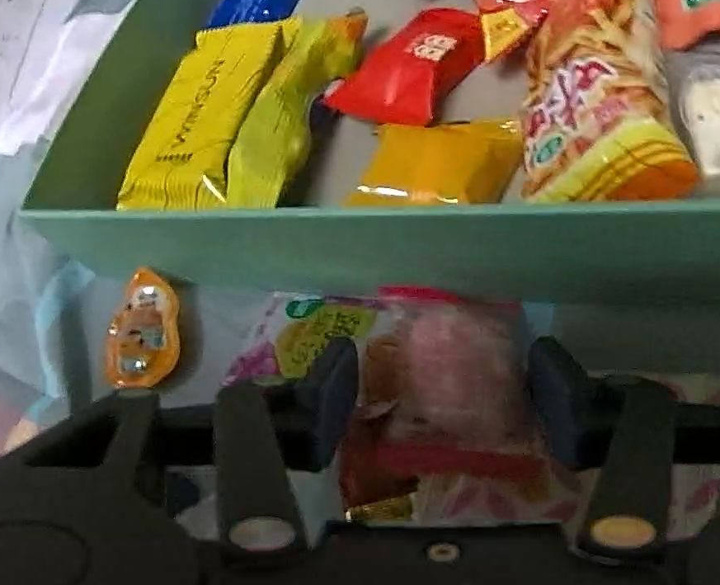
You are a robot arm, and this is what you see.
Question: The box @ [582, 256] is it farther from camera than the spot at [67, 411]?
Answer: No.

Question: The spot at [432, 155] is it farther from camera than the spot at [254, 83]?
Answer: No.

Question: The spot at [294, 261] is it farther from camera than the spot at [314, 174]?
Answer: No.

Question: Report the depth value at the spot at [226, 110]. [millimetres] Tell me briefly.
Answer: The depth is 254 mm.

